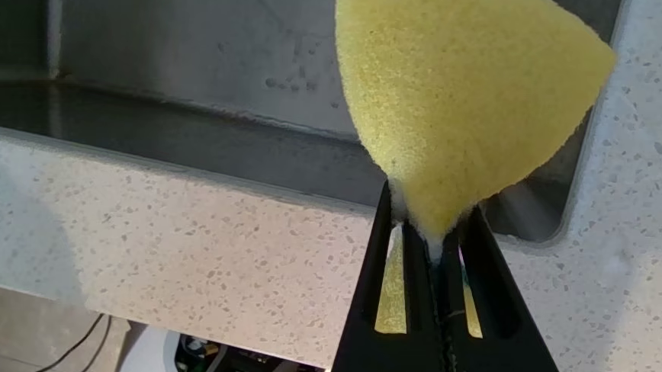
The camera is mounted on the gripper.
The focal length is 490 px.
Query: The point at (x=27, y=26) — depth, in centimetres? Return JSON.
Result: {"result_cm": 51.3}
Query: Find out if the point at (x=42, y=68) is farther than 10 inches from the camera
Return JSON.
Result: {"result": true}
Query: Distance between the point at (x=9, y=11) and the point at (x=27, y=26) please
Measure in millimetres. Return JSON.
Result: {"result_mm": 23}
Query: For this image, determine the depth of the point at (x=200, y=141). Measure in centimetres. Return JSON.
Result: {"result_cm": 38.4}
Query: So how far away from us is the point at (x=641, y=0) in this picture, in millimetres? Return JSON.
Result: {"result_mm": 234}
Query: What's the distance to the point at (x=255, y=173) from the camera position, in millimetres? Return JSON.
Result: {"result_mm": 318}
